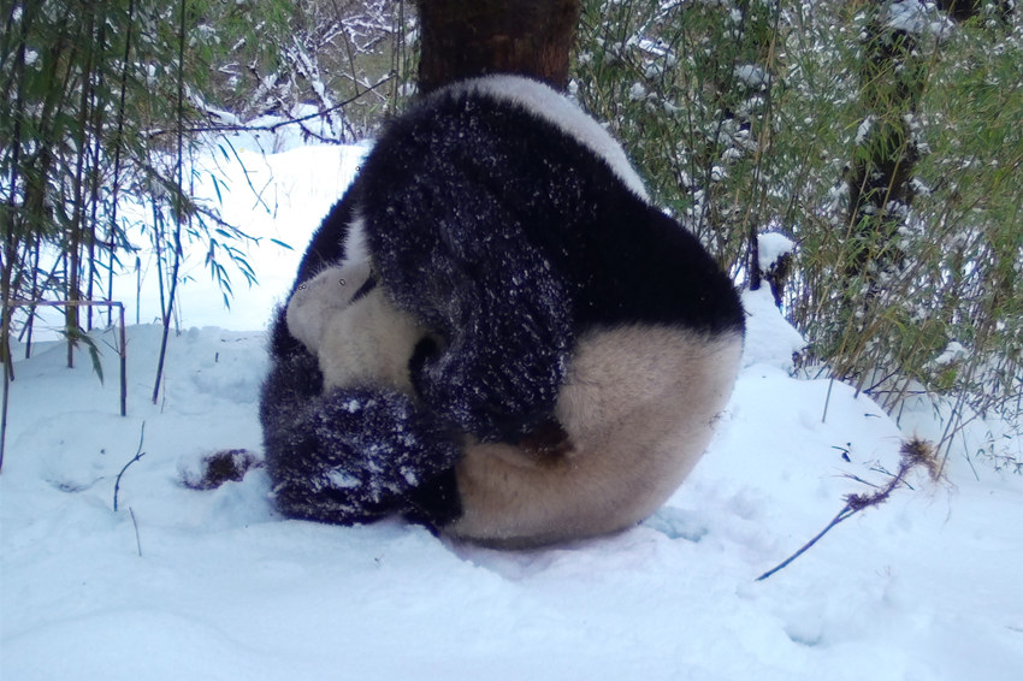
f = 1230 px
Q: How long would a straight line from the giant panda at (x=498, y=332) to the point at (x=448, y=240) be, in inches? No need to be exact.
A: 7
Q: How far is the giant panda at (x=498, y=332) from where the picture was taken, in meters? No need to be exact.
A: 1.90
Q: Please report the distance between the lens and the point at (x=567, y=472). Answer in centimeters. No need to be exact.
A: 205
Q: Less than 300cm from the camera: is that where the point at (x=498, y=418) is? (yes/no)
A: yes
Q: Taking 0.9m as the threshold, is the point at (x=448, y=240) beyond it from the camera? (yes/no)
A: yes
